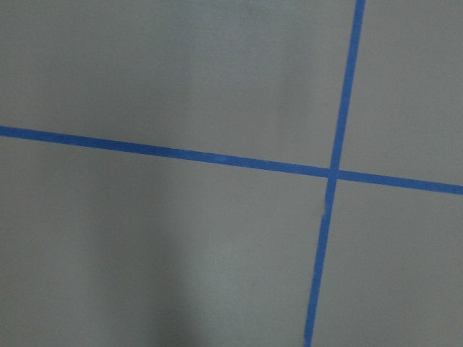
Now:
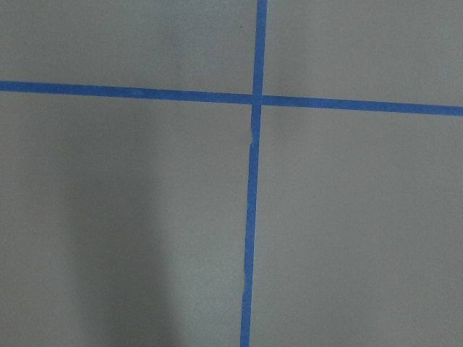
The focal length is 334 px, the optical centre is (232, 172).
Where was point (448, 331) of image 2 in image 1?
out of view
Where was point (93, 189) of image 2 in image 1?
[170, 246]
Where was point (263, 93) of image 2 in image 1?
[340, 168]
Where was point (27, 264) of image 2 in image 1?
[100, 313]
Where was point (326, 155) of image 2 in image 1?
[393, 231]
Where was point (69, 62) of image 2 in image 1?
[161, 125]
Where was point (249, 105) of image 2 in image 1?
[326, 179]
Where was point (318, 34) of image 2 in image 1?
[397, 116]
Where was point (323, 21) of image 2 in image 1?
[402, 104]
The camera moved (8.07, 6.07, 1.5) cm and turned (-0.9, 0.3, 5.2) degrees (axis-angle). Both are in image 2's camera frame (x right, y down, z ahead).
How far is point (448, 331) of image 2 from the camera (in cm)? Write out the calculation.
Same point in image 1: out of view, so can't triangulate
Estimated depth: about 38.3 cm
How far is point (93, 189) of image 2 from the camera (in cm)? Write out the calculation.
Same point in image 1: (170, 246)
Lens distortion: small
Corrected for the turn = (170, 246) rotated by (0.9, -0.3, -5.2) degrees = (175, 246)
Shift in x = 175 - 93 = 82 px
Pixels from centre = 175 - 232 = -57 px
Depth = (focal length * move right - pixels from centre * move ahead) / shift = (334 * 8.07 - (-57) * 1.5) / 82 = (2695.38 - (-85.5)) / 82 = 2780.88 / 82 = 33.9 cm
